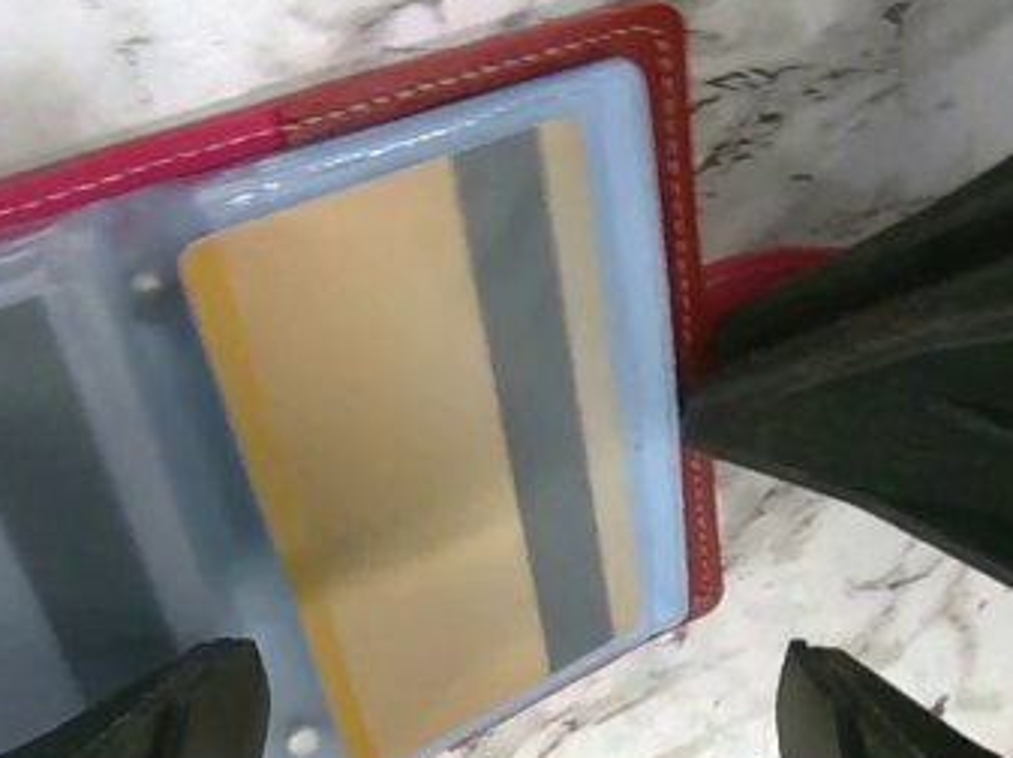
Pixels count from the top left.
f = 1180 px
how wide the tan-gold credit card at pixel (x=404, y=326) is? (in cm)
approx. 5.4 centimeters
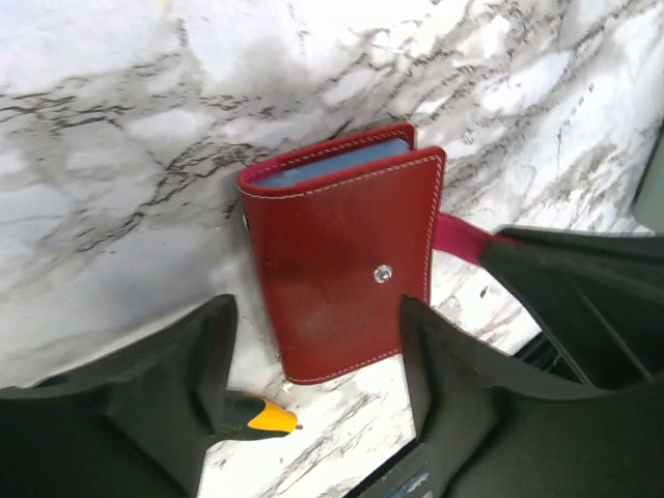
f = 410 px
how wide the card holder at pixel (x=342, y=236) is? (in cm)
approx. 7.2 centimeters
